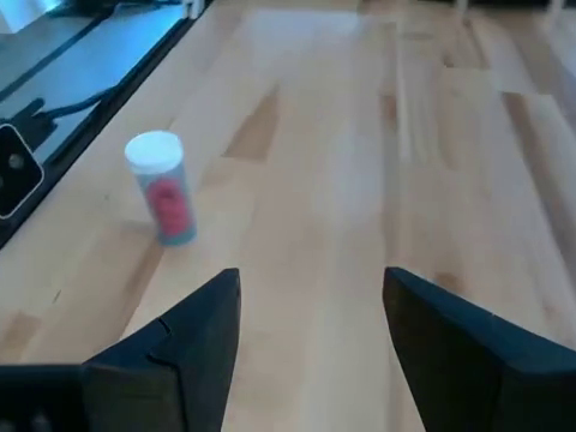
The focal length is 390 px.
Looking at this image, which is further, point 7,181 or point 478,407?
point 7,181

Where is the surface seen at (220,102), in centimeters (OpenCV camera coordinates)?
(-5.7, -9.5, 32.6)

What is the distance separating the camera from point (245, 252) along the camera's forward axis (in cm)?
21.8

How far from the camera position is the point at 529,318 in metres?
0.19

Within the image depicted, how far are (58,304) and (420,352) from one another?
0.18 meters

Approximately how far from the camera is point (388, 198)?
24.9cm

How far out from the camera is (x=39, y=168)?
0.777ft

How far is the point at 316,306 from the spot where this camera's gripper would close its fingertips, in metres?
0.09

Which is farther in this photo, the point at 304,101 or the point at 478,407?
the point at 304,101

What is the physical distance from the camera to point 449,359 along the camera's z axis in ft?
0.24

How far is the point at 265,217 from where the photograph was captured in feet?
0.78

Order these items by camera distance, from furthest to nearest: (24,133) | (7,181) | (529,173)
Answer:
(529,173), (24,133), (7,181)

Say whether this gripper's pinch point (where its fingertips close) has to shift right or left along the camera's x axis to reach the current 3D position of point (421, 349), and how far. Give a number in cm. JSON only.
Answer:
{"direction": "right", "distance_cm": 2.0}

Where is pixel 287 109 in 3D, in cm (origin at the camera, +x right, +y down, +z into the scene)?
(-0.1, -8.7, 31.9)

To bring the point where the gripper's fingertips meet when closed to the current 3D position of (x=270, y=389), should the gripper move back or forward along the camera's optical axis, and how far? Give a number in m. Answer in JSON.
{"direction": "forward", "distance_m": 0.058}

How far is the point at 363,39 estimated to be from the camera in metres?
0.41

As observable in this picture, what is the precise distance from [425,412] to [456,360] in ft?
0.07

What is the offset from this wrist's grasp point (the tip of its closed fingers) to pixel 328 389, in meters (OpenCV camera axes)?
(0.009, 0.056, 0.059)

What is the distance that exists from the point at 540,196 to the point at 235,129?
21.5cm

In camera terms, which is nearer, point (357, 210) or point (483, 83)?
point (357, 210)

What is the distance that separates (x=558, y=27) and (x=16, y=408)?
0.57m

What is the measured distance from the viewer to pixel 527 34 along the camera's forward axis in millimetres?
424

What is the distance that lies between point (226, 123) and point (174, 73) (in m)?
0.10

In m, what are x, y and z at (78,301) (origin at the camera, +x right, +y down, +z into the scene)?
(-0.107, 0.044, 0.196)

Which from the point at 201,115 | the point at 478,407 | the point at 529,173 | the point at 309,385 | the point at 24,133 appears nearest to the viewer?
the point at 478,407

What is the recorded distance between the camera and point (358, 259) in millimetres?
215

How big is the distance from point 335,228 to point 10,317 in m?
0.18
